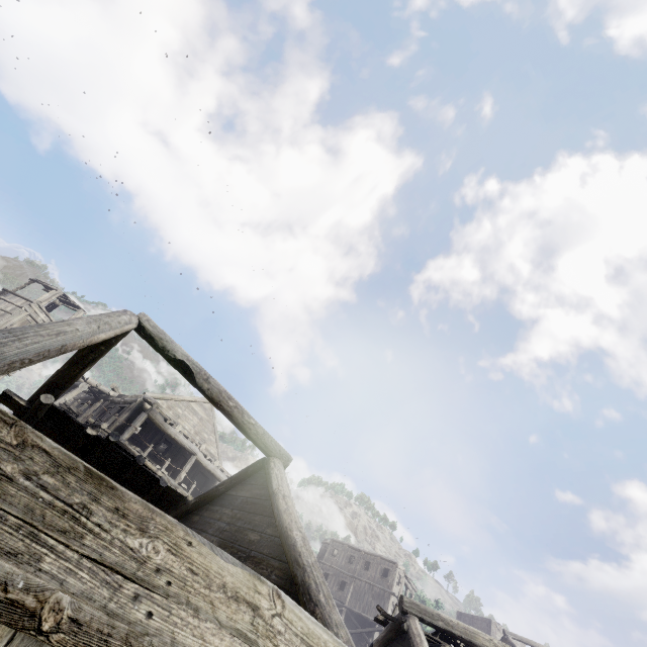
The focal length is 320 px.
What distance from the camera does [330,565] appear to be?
3928 centimetres

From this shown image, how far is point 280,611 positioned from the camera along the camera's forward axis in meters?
2.81

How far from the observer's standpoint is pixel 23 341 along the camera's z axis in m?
3.20

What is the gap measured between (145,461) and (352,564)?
1577 inches

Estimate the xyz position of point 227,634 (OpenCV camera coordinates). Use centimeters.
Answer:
(-74, 240, 249)

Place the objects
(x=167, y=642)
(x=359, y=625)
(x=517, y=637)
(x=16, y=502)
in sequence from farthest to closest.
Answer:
1. (x=359, y=625)
2. (x=517, y=637)
3. (x=167, y=642)
4. (x=16, y=502)

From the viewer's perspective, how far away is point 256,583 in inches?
109

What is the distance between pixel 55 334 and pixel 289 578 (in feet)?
14.8

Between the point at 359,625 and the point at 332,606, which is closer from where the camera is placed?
the point at 332,606

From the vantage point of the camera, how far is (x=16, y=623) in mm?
1826

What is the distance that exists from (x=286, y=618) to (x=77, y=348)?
418cm

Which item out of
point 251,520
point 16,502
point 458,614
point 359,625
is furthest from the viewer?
point 458,614

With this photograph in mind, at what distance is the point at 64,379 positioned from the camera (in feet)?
24.8

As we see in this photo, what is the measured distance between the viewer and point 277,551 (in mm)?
5270

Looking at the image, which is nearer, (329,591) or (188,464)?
(329,591)

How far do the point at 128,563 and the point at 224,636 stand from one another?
957 mm

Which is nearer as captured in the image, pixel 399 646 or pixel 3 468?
pixel 3 468

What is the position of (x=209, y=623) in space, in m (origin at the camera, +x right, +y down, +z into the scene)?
(-0.86, 2.26, 2.44)

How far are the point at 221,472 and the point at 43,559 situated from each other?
24.1 meters

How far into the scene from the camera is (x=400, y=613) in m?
9.80

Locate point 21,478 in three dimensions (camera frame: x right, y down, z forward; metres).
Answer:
(-1.92, 0.99, 2.06)

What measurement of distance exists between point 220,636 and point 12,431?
2103 mm

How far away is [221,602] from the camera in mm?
2547
